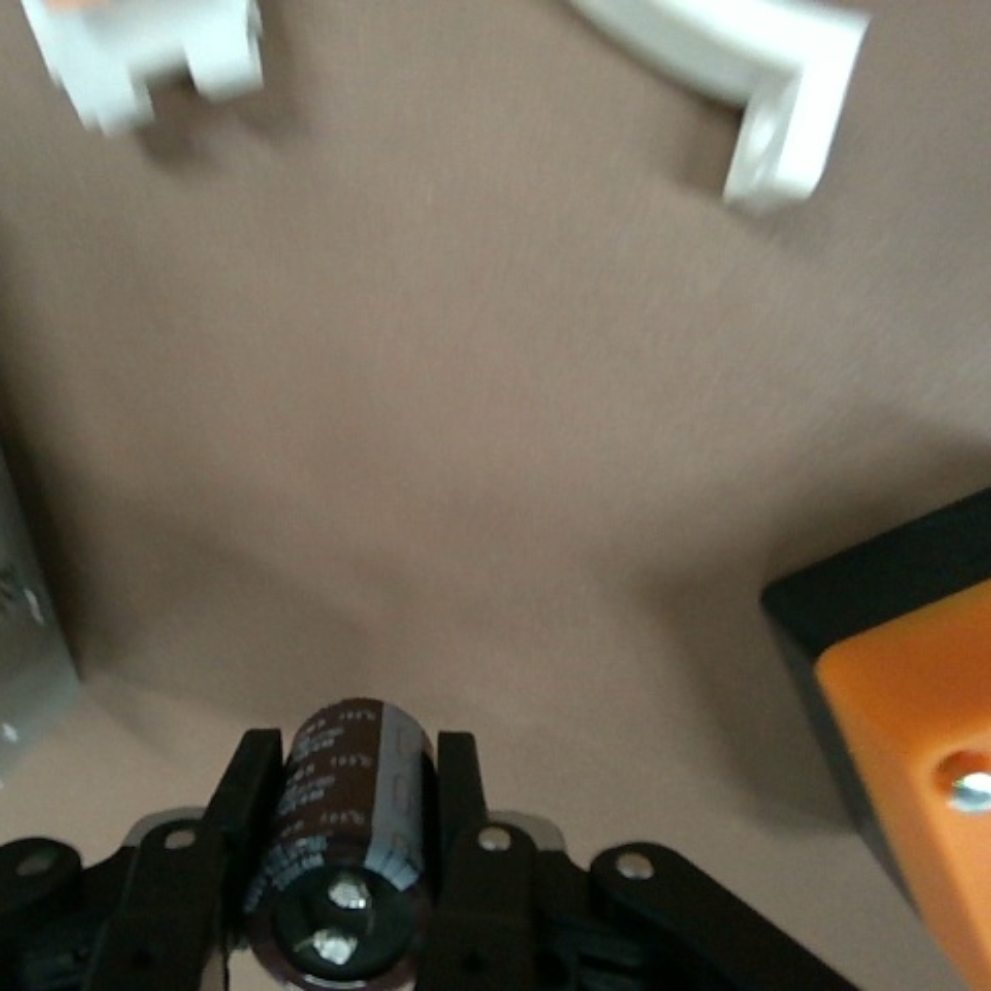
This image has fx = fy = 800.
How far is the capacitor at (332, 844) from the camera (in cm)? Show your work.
Physical span ≈ 2.4 cm
Edge pixels: (269, 844), (424, 844)
Span in pixels = 424 − 269 = 155 px
Distance from the camera = focal length × physical span ÷ span in pixels = 800 × 2.4 ÷ 155 = 12.4 cm
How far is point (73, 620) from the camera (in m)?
0.181
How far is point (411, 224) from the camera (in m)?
0.154
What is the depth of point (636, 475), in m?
0.167
